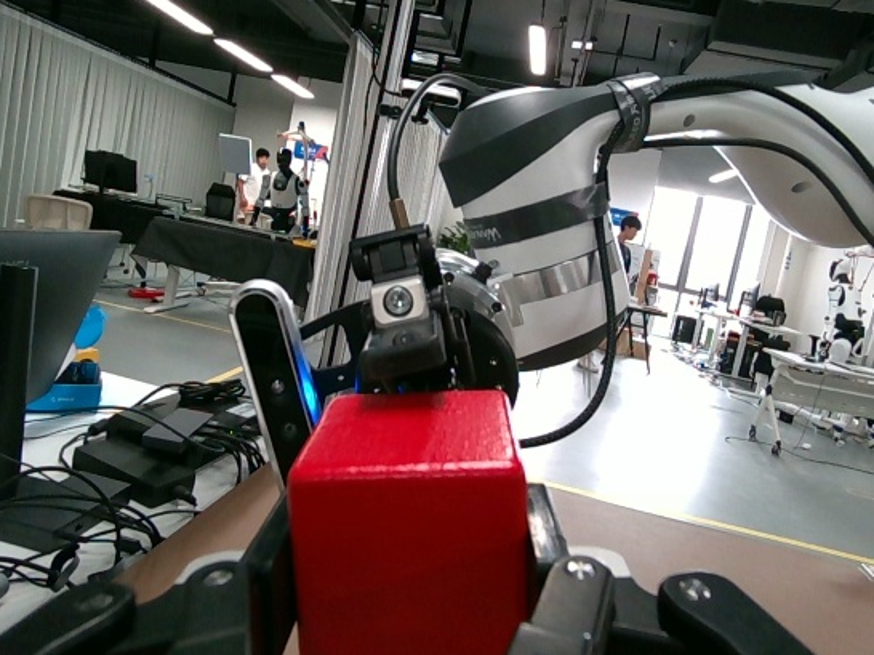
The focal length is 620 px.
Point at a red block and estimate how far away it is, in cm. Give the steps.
Location: (407, 484)
Endpoints: (293, 533), (525, 522)
Span in the image = sqrt((525 - 293)**2 + (533 - 522)**2) = 232 px
True span ~ 4.7 cm
Distance from the camera = focal length * true span / span in the image = 620 * 4.7 / 232 = 12.6 cm
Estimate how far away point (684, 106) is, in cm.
41.8
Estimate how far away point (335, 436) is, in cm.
14.2
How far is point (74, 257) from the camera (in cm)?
99.5
